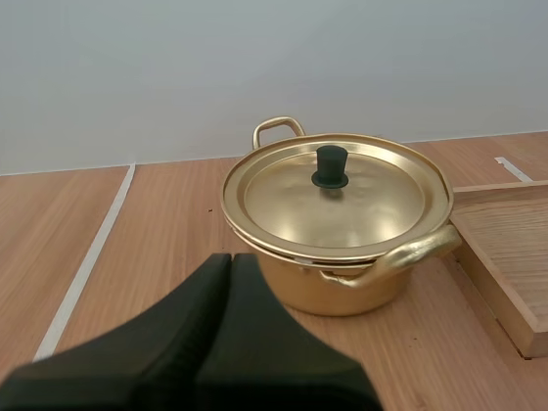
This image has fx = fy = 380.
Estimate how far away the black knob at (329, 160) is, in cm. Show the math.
Real size ≈ 3.1 cm
Edges: (329, 145), (329, 188)
Size in pixels = 188 − 145 = 43 px
Distance from the camera = focal length × real size ÷ size in pixels = 380 × 3.1 ÷ 43 = 27.4 cm
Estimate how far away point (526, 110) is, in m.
0.493
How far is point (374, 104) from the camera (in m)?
0.473
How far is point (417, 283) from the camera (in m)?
0.294
